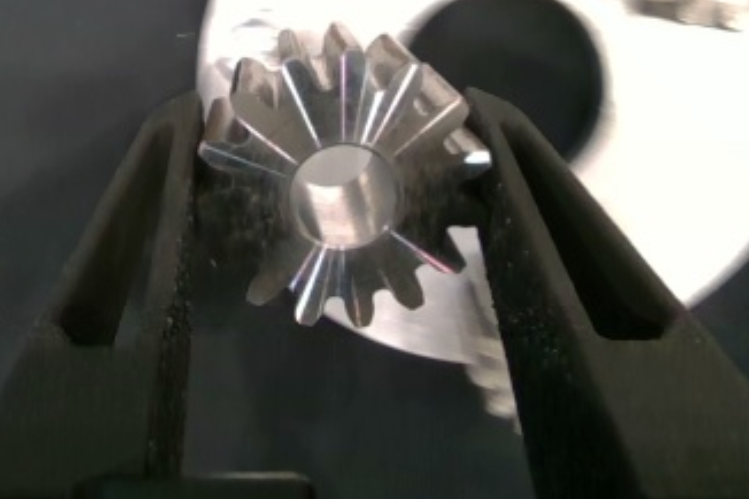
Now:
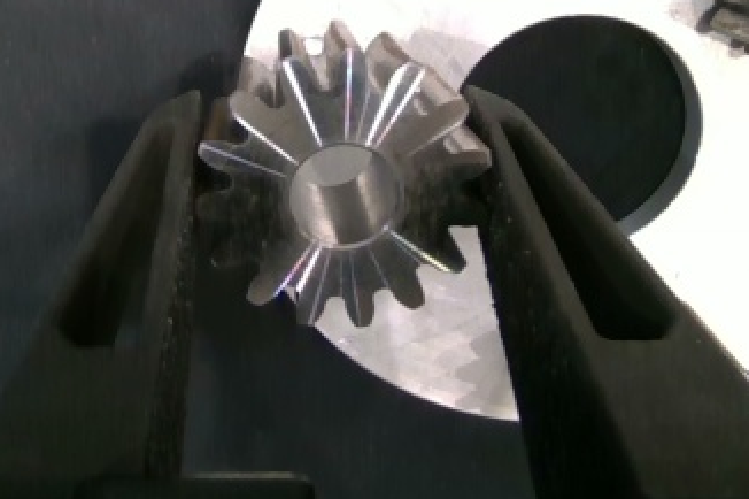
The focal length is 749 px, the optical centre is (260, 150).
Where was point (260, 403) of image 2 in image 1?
[237, 354]
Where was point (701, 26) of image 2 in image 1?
out of view
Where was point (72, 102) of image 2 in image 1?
[65, 76]
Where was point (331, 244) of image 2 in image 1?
moved
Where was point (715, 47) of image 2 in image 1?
[621, 9]
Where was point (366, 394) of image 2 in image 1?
[332, 344]
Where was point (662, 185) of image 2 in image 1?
[587, 138]
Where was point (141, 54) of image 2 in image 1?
[124, 32]
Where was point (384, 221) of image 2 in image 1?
moved
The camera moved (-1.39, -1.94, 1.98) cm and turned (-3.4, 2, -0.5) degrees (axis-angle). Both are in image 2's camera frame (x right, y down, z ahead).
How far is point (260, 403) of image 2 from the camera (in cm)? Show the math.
Match in image 1: (237, 354)
Lens distortion: small
Without the rotation = (237, 354) rotated by (3.4, -2, 0.5) degrees = (210, 307)
Disparity in y = 307 − 403 = -96 px
Pixels from centre = 307 − 150 = 157 px
Depth = (focal length × move down − pixels from centre × move ahead) / disparity = (749 × (-1.94) − 157 × 1.98) / (-96) = (-1453.06 − 310.86) / (-96) = -1763.92 / (-96) = 18.4 cm
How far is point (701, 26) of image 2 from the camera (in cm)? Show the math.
Match in image 1: out of view, so can't triangulate
Depth by eye ≈ 13.8 cm
